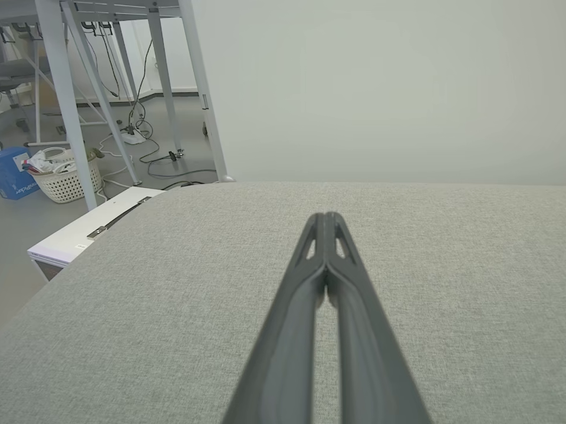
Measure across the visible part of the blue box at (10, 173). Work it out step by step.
Real span ≈ 22.6 cm
Edge pixels: (2, 149), (19, 197)
Apparent span = √((19 − 2)² + (197 − 149)²) = 51 px
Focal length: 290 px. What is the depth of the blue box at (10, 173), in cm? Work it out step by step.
Depth = focal length × real span / apparent span = 290 × 22.6 / 51 = 128.5 cm
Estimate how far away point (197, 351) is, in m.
0.232
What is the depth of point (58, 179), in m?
1.157
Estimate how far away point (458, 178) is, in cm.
67.8
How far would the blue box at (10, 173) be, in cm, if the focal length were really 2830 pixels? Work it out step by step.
Depth = focal length × real span / apparent span = 2830 × 22.6 / 51 = 1254.1 cm
